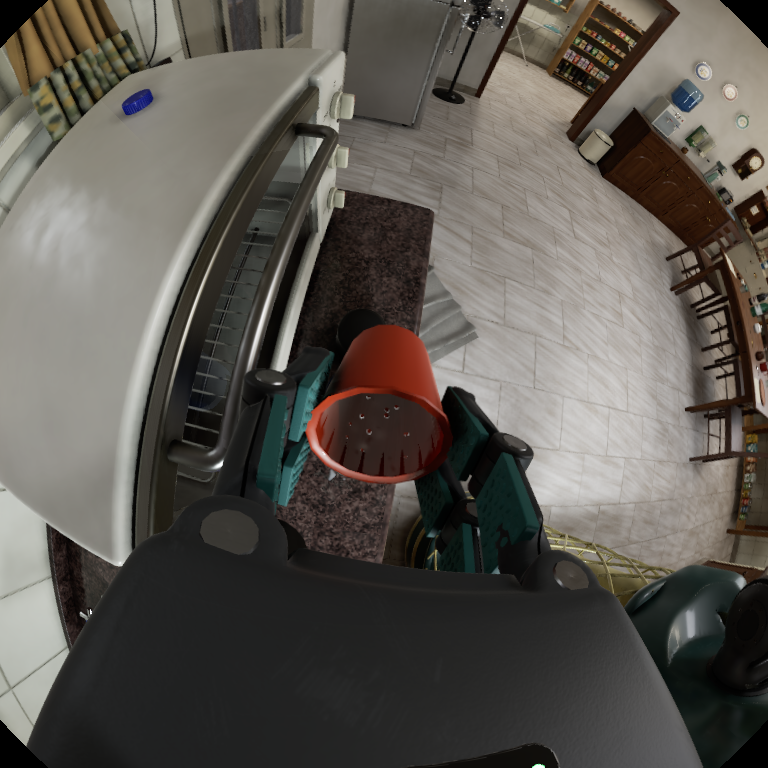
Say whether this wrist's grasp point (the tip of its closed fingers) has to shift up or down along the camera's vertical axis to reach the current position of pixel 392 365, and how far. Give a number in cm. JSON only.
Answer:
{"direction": "up", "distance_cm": 2.8}

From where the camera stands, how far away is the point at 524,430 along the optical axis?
4.765ft

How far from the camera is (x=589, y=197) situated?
6.483ft

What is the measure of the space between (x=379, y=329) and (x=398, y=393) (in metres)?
0.05

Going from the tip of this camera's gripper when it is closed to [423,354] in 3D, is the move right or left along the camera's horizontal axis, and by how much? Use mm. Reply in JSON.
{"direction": "right", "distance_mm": 21}

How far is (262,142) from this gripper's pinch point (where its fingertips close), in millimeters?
219

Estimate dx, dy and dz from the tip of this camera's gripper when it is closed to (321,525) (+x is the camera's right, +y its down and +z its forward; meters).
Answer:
(-0.088, 0.186, 0.284)

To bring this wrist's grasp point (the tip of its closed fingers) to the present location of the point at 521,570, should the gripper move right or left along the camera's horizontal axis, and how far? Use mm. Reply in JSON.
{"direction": "right", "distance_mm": 31}

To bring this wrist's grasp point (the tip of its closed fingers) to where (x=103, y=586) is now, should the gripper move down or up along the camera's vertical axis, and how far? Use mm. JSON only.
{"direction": "down", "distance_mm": 359}

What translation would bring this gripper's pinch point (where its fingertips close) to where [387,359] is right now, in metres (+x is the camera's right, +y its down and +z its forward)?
(0.005, -0.031, -0.010)

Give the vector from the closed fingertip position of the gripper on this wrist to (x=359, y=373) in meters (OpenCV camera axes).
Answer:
(-0.006, -0.025, -0.017)

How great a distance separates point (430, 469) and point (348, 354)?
0.06 metres

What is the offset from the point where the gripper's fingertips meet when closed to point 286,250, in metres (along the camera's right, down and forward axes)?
(-0.052, -0.097, 0.030)

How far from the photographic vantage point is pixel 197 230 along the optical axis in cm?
13.4

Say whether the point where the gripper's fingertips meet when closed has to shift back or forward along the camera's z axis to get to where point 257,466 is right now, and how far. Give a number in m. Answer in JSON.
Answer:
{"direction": "back", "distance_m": 0.077}

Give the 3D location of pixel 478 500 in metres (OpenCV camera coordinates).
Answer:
(0.030, 0.037, 0.090)

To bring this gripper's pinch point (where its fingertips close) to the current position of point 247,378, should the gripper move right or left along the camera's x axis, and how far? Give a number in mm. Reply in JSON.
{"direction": "left", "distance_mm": 34}

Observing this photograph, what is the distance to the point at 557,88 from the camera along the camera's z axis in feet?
8.66

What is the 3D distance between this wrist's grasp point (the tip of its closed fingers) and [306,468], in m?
0.33

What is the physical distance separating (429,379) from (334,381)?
3.8cm
